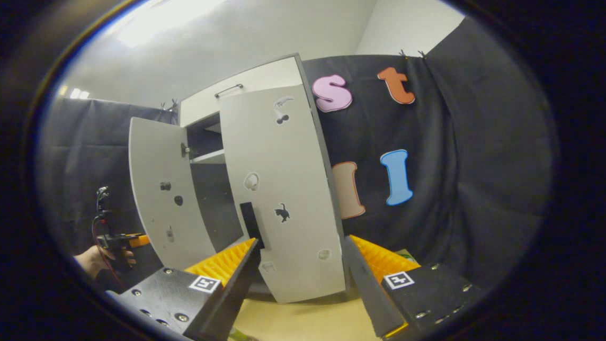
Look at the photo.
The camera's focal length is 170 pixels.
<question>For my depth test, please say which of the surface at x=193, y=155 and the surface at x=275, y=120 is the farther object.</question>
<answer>surface at x=193, y=155</answer>
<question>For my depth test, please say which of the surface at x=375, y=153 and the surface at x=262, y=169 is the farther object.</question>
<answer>surface at x=375, y=153</answer>
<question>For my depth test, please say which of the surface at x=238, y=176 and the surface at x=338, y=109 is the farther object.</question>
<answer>surface at x=338, y=109</answer>
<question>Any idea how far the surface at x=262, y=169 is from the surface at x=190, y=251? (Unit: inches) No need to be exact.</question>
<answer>16</answer>
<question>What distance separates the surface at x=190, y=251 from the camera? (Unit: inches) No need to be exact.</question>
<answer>16</answer>
